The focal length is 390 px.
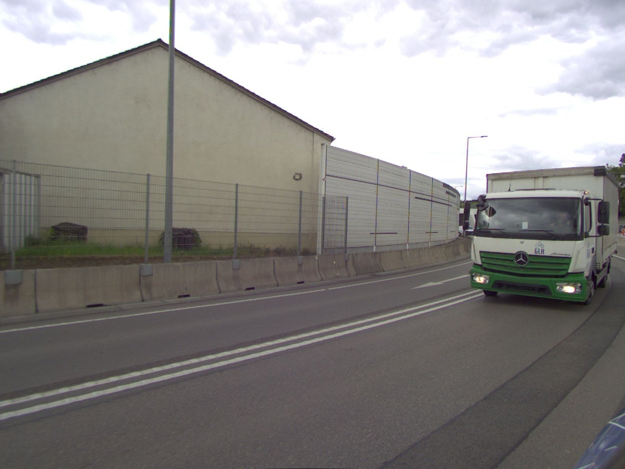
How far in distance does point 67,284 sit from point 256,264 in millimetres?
4789

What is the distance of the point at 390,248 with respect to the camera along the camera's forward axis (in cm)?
1975

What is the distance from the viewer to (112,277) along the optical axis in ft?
28.4

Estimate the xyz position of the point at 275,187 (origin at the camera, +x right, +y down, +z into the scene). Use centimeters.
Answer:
(-167, -204, 1733)

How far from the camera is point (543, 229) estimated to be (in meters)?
8.18

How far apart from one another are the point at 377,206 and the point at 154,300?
11.9m

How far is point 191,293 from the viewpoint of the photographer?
32.0 ft

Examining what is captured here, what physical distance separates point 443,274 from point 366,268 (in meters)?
2.91

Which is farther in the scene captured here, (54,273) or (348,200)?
(348,200)

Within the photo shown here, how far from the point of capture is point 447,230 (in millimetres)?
28793

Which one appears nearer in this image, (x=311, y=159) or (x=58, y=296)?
(x=58, y=296)

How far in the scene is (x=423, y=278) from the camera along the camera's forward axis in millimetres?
13610

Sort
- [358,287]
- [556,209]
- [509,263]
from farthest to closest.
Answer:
[358,287]
[556,209]
[509,263]

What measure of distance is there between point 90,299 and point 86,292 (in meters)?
0.19

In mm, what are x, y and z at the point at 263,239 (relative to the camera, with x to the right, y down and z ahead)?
(-2214, 226, 17323)

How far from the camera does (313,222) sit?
17.6 m

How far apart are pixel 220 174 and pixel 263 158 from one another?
2.02 metres

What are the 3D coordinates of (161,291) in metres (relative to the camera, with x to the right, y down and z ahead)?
(-3.62, 1.31, 9.28)

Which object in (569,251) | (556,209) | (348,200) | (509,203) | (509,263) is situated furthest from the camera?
(348,200)

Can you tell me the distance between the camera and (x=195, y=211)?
659 inches

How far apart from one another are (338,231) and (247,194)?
440 centimetres

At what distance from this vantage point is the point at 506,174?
401 inches

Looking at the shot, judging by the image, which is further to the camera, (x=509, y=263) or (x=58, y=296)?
(x=509, y=263)
